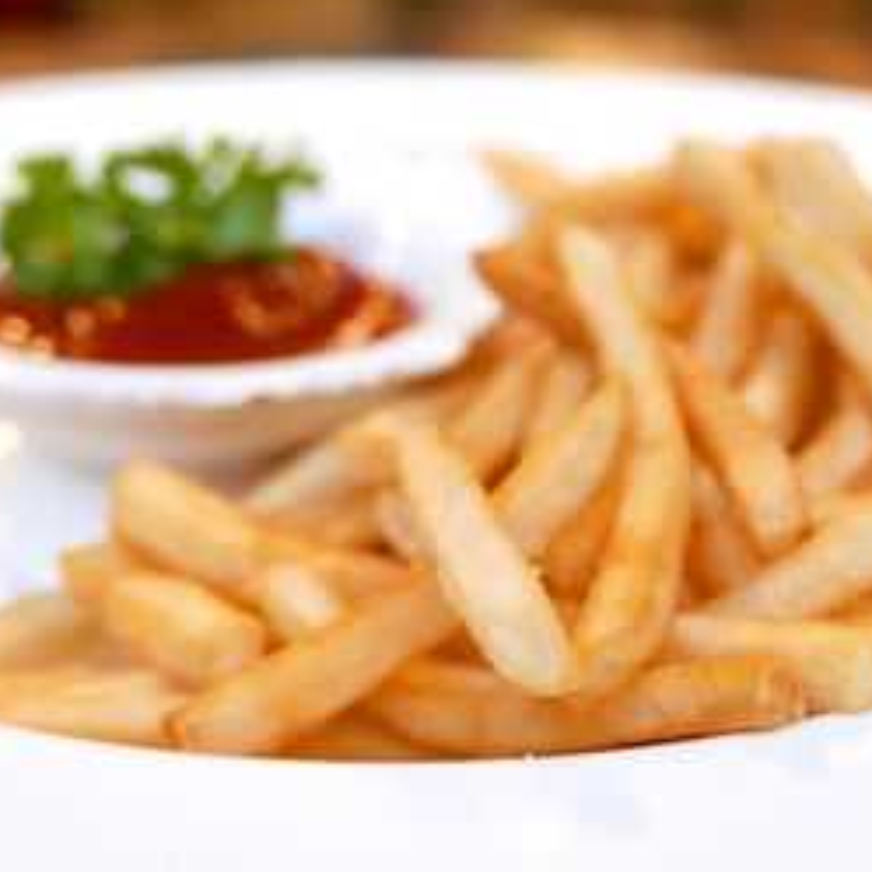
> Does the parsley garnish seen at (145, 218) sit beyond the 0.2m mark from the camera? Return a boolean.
True
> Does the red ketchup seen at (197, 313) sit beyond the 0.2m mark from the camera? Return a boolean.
True
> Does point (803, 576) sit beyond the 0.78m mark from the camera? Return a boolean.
False
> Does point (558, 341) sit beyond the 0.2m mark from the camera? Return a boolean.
True
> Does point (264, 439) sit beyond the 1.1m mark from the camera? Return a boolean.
False
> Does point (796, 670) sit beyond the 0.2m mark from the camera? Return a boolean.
True
